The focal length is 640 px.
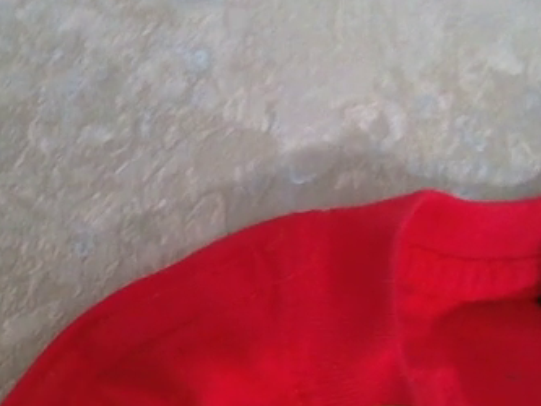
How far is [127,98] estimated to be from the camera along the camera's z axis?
0.447ft

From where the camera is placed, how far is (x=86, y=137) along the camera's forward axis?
0.132 meters

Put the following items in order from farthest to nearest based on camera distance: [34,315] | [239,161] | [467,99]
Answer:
[467,99] → [239,161] → [34,315]

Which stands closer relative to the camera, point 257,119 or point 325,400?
point 325,400

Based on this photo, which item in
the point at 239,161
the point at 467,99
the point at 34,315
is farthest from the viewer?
the point at 467,99

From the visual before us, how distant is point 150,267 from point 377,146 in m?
0.066

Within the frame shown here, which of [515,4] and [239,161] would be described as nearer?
[239,161]

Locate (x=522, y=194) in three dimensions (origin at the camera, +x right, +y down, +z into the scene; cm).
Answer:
(6.8, -0.2, 18.2)

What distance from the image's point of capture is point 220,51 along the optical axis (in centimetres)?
14.7

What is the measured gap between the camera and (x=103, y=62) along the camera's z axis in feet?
0.441

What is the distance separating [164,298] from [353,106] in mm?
70

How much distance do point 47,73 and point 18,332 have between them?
0.054 m

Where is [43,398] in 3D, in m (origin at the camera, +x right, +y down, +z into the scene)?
(-0.042, 0.036, 0.113)

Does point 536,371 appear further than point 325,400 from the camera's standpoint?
Yes

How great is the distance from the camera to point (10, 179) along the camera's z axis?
124 millimetres

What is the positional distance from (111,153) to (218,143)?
2.5 cm

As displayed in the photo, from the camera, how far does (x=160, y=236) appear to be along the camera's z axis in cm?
13.6

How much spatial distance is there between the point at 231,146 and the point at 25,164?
46 mm

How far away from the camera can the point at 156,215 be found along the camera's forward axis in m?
0.137

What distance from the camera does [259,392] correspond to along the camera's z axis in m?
0.123

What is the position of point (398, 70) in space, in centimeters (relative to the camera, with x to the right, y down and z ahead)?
(3.3, -3.4, 16.8)

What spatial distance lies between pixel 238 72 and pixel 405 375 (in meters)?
0.076

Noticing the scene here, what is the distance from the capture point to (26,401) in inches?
4.47
